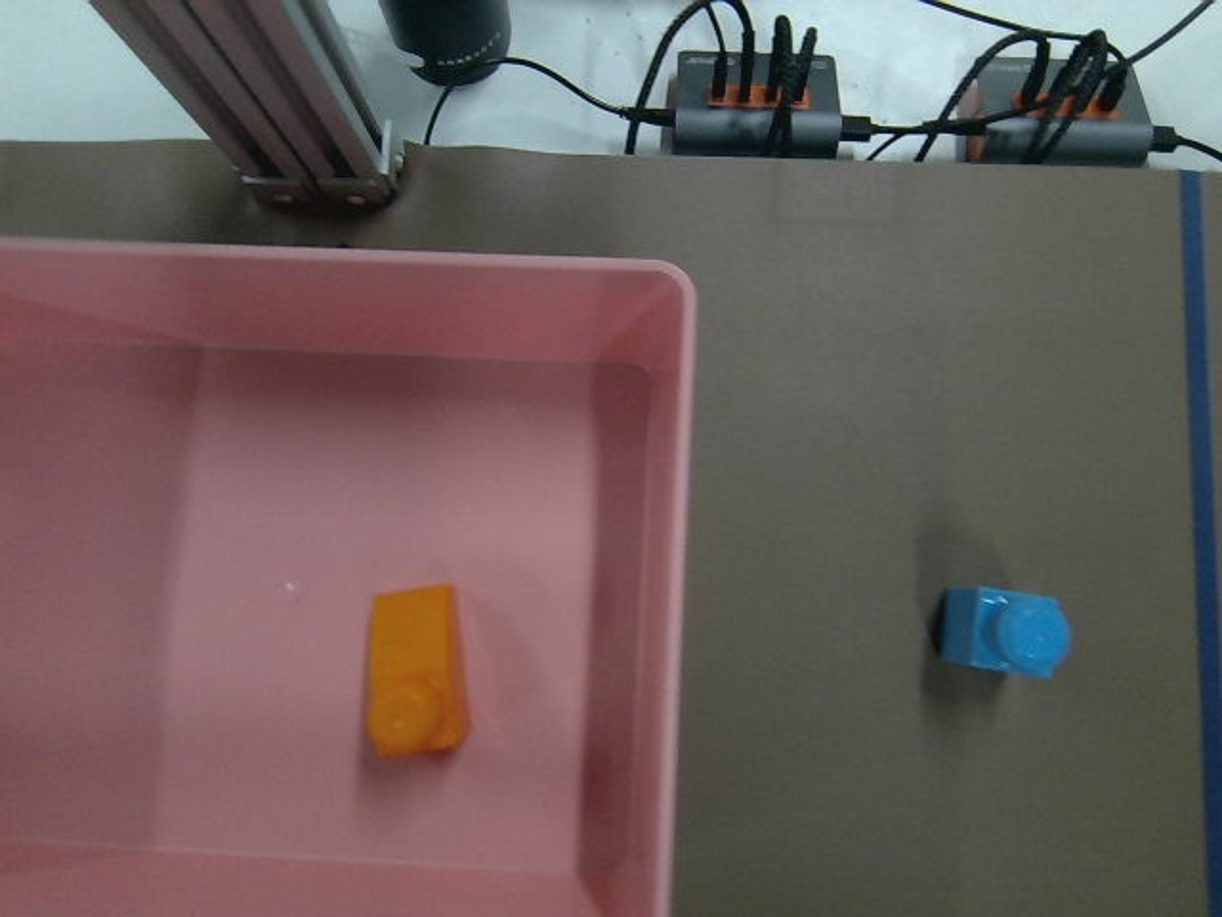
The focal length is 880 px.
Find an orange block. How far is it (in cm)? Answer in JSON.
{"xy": [417, 715], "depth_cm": 32.4}
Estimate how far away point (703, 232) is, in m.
0.415
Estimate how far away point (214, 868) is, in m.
0.361
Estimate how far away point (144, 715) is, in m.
0.381
